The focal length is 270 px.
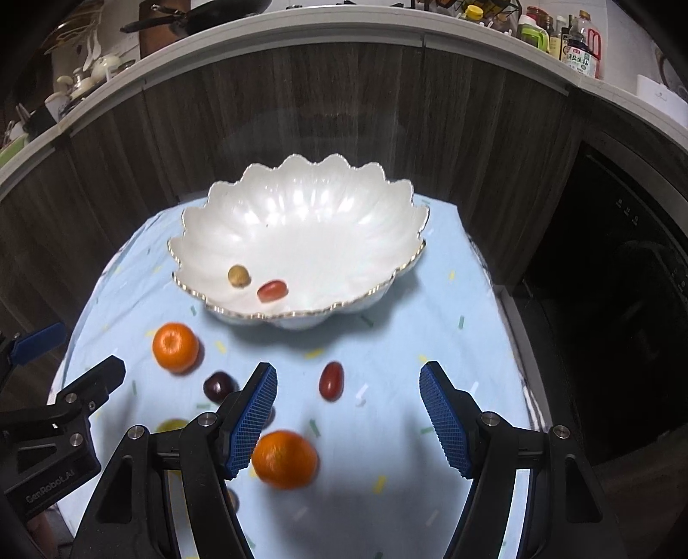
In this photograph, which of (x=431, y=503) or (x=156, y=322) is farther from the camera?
(x=156, y=322)

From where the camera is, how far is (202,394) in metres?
0.20

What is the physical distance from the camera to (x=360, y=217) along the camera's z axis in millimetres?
341

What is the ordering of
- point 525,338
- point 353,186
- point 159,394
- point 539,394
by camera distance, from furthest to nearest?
point 525,338 → point 539,394 → point 353,186 → point 159,394

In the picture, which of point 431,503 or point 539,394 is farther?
point 539,394

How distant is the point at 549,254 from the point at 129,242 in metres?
0.94

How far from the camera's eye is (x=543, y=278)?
58.6 cm

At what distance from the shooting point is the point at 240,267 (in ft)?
0.87

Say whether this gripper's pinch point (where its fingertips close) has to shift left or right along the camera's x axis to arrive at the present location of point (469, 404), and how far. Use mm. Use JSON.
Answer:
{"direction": "right", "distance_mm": 42}

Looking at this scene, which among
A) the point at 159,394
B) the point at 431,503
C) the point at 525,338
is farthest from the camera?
the point at 525,338

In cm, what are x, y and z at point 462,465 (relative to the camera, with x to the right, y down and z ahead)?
(3.5, 5.2, 6.4)

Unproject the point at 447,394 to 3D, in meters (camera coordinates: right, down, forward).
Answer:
(0.037, 0.036, 0.088)

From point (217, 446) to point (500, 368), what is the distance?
22.8 cm

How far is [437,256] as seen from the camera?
0.992ft

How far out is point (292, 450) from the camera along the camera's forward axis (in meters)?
0.15

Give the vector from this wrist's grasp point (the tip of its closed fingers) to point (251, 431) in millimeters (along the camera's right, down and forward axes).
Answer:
(-36, 12, -46)

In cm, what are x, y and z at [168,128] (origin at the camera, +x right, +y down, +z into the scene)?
(-40.1, -37.6, 40.2)

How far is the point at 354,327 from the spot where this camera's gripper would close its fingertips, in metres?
0.12

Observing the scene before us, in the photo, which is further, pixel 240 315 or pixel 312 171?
pixel 312 171

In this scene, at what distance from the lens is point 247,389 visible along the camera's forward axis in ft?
0.30

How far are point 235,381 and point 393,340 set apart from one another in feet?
0.48

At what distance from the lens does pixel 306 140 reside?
469 millimetres

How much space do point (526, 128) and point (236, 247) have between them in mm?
617

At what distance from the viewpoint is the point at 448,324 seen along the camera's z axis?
24.4 cm

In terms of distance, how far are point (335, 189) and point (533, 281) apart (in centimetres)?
63.3

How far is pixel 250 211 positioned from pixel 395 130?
0.33 metres

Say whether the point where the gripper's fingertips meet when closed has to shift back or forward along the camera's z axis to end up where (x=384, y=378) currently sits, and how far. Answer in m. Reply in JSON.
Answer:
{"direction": "forward", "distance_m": 0.085}
